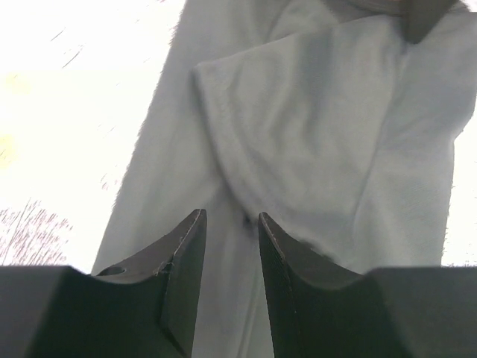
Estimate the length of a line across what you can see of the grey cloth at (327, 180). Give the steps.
Actual size ≈ 22.3 cm
Endpoints: (138, 139), (447, 207)
Size in the image = √((447 − 138)² + (207 − 139)²) = 316 px
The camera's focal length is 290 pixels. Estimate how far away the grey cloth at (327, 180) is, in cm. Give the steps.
Distance from the camera = focal length × actual size ÷ size in the image = 290 × 22.3 ÷ 316 = 20.5 cm
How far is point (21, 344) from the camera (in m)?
0.028
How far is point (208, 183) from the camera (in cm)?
19.0
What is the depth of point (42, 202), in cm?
17.4
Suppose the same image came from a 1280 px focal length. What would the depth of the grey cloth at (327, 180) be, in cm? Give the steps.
Distance from the camera = focal length × actual size ÷ size in the image = 1280 × 22.3 ÷ 316 = 90.3 cm
